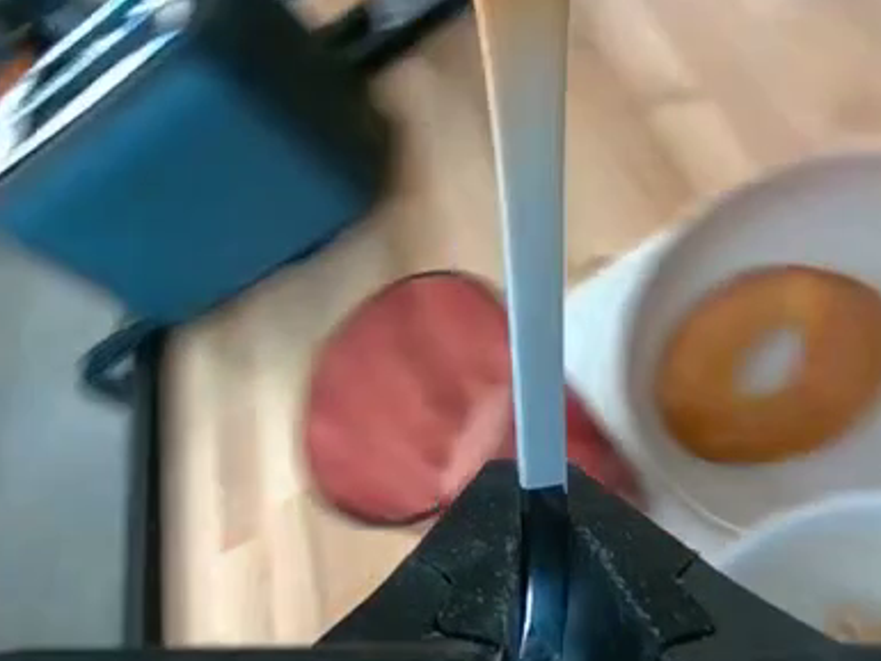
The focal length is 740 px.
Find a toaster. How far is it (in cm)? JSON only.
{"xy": [163, 163], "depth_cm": 46.5}
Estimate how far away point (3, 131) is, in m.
0.505
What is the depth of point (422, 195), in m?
0.525
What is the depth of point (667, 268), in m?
0.375
